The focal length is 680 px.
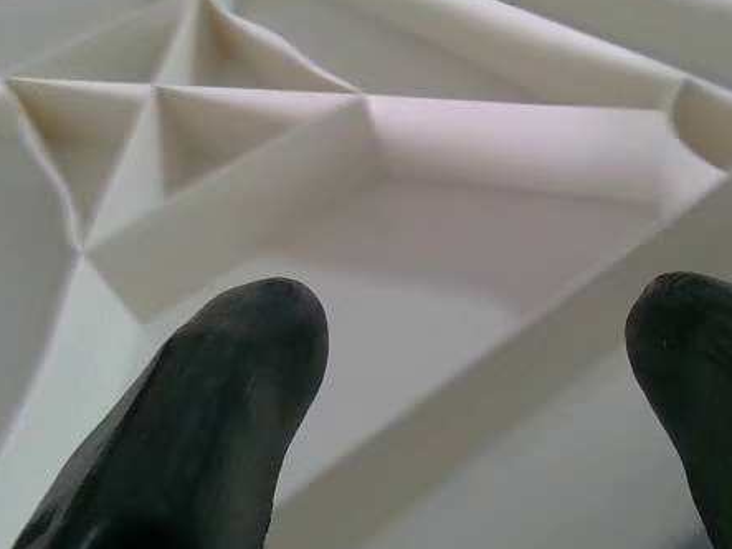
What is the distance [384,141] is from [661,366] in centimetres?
12.9

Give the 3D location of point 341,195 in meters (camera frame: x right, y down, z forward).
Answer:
(-0.007, -0.023, 0.201)

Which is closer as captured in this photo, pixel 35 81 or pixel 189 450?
pixel 189 450

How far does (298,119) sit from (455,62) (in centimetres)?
6.8

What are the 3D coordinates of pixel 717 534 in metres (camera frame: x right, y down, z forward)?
(0.040, 0.030, 0.073)

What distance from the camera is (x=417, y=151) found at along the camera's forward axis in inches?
7.67

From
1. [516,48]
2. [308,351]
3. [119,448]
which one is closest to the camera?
[119,448]

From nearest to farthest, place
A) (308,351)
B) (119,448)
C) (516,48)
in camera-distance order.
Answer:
(119,448) < (308,351) < (516,48)

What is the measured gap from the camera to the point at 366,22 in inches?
10.91

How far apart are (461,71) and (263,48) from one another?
2.98 inches

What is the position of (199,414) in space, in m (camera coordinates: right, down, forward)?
(-0.015, 0.013, 0.062)

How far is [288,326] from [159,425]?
1.10 inches

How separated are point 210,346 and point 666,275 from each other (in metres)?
0.058

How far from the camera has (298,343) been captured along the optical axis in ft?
0.288

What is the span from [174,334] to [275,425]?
16mm

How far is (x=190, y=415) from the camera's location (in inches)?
2.44

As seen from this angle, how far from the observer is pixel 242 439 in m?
0.068

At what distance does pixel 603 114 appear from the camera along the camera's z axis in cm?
15.9

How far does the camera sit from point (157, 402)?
0.064 metres

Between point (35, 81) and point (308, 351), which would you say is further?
point (35, 81)

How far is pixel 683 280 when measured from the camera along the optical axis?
0.083 metres

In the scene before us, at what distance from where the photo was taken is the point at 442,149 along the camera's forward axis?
19.0 cm
